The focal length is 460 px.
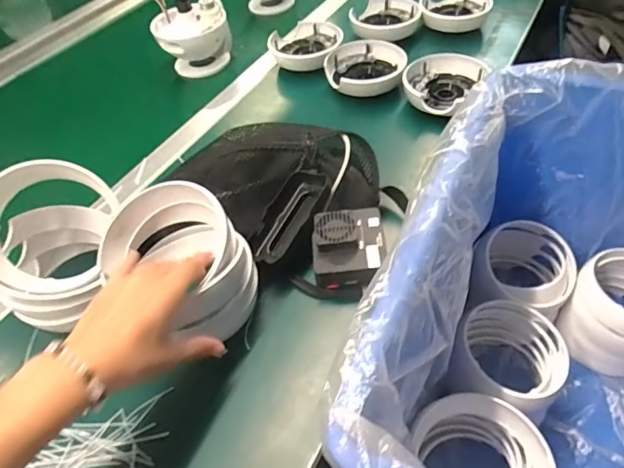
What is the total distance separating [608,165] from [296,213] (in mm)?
327

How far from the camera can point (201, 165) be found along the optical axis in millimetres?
507

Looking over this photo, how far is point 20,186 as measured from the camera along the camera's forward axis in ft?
1.460

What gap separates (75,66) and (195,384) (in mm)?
831

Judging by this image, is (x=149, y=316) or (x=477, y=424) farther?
(x=477, y=424)

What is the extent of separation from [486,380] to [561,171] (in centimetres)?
24.0

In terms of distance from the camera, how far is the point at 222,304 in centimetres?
39.2

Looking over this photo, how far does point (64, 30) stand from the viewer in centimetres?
101.1

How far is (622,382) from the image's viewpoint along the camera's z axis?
0.519m

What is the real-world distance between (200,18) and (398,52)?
0.359 m

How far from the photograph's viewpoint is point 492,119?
0.411 meters

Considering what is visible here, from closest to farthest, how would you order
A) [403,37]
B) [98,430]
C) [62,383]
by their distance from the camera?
[62,383] → [98,430] → [403,37]

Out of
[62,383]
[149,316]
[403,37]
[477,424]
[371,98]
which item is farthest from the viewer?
[403,37]

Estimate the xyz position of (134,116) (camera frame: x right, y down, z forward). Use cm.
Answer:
(-44.3, -29.6, 117.2)

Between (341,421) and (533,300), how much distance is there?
0.346 meters

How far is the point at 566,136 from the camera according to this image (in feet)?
1.505

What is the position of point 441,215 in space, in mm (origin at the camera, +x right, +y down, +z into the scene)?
(97, -14, 339)

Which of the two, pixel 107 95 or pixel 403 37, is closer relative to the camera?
pixel 403 37

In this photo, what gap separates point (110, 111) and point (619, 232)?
108.5cm

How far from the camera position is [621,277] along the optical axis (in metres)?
0.561

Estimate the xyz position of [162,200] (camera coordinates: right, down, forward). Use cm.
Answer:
(-13.6, -3.1, 43.0)

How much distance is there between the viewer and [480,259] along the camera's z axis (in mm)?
540

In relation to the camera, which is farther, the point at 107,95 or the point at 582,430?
the point at 107,95
